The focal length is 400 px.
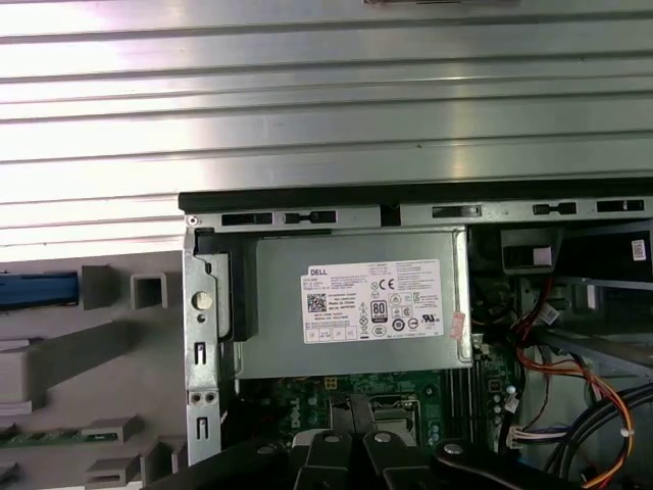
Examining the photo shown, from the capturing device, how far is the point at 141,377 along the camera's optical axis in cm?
36.6

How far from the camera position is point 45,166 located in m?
0.38

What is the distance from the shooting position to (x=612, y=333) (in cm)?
36.3

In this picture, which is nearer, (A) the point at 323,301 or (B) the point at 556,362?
(A) the point at 323,301

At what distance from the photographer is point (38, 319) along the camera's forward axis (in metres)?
0.36

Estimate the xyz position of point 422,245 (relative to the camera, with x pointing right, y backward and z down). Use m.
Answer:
(0.053, -0.224, -0.002)

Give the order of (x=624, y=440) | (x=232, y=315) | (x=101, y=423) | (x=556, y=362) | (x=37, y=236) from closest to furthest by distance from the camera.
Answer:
(x=232, y=315) < (x=624, y=440) < (x=556, y=362) < (x=101, y=423) < (x=37, y=236)

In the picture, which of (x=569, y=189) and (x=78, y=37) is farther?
(x=78, y=37)

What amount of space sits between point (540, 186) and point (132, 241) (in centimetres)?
33.9

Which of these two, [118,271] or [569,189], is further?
[118,271]

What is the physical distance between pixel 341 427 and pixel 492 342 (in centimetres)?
27.5

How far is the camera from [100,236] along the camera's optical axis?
37.6 cm

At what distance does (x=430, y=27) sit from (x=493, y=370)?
330 mm

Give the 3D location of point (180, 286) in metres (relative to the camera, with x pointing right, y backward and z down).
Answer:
(-0.129, -0.353, 0.032)

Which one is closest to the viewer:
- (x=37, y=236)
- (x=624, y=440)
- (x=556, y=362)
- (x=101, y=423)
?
(x=624, y=440)

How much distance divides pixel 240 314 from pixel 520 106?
34.3 cm

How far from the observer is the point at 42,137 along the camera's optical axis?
1.238ft

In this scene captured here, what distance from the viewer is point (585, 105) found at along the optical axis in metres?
0.39

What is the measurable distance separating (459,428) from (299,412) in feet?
0.47

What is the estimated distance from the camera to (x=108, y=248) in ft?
1.23

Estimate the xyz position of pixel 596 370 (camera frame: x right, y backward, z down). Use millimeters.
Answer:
(257, -381, 115)

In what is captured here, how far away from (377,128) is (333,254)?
207 millimetres

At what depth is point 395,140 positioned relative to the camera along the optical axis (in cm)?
38.6
